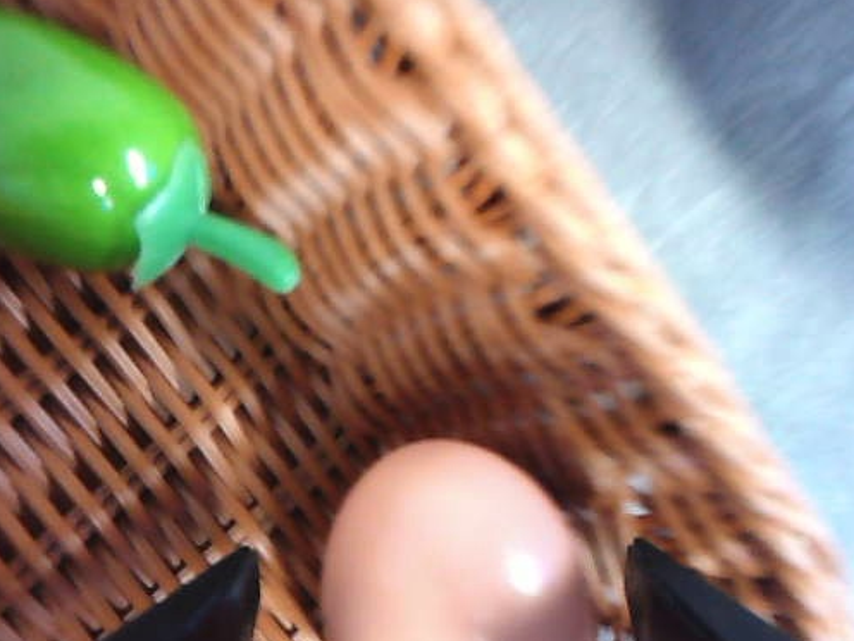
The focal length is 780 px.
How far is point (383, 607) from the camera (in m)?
0.117
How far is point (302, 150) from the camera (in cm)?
11.8
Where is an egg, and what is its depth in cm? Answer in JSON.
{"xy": [457, 607], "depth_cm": 11.5}
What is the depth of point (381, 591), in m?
0.118
